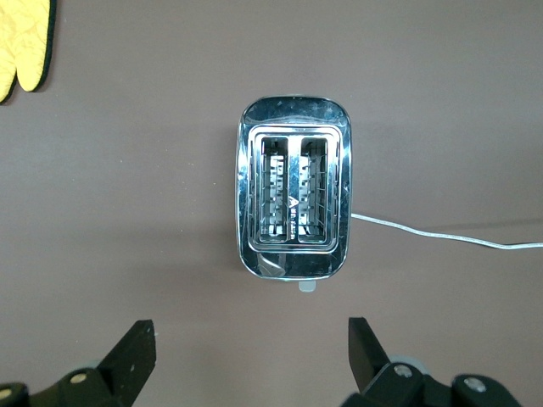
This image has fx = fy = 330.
[request] Tell me the distance from the camera to the point at (408, 49).
[reply] 59.0 centimeters from the camera.
[request] The point at (515, 55) is how far from the camera?
[reply] 58.6 centimeters, roughly.
[request] Given 28 centimeters, is the point at (382, 137) nearer the camera than that?
[reply] no
[request] depth from camera for the point at (513, 64)
[reply] Around 58.8 centimeters.
[request] Quick one: depth of the point at (287, 336)?
[reply] Somewhere near 64.1 centimeters.
[request] From this vantage point, how far off is the point at (215, 32)?
[reply] The depth is 59.5 centimeters.
